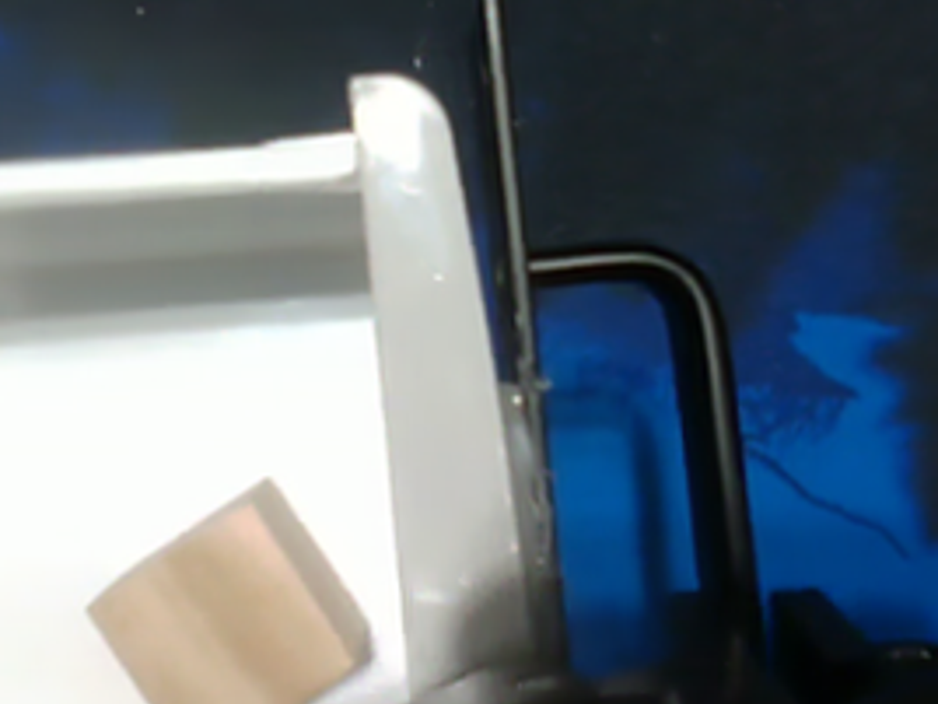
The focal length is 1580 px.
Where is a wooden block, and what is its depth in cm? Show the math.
Pixel: (236, 628)
Edges: (142, 689), (328, 563)
Span in the image = sqrt((328 - 142)**2 + (689 - 563)**2) = 225 px
Physical span ~ 3.3 cm
Depth = focal length * physical span / span in the image = 1580 * 3.3 / 225 = 23.2 cm
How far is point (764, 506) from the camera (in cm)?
36.7
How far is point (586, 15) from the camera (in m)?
0.37
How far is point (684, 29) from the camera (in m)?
0.37
